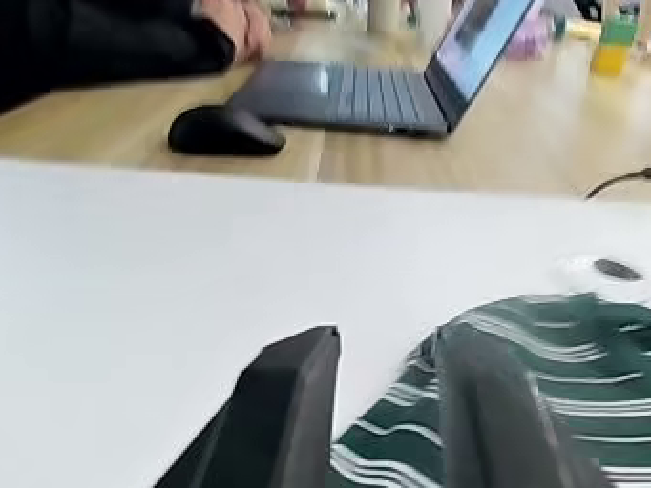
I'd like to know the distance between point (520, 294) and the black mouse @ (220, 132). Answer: 28.1 centimetres
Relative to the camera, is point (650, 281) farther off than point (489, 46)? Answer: no
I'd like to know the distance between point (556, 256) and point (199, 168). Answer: 26.9 centimetres
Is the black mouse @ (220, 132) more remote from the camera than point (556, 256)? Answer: yes
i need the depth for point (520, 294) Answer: 29.7 centimetres
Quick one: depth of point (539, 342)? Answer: 25.1 centimetres
